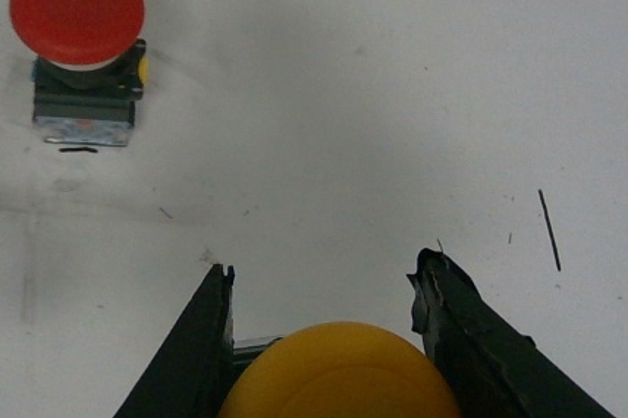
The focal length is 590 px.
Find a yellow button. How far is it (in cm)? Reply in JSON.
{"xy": [341, 407], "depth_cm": 7.3}
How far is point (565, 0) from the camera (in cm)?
32.9
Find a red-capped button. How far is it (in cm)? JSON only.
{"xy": [79, 47], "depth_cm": 16.9}
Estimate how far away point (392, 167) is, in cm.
26.1
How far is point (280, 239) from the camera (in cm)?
23.6
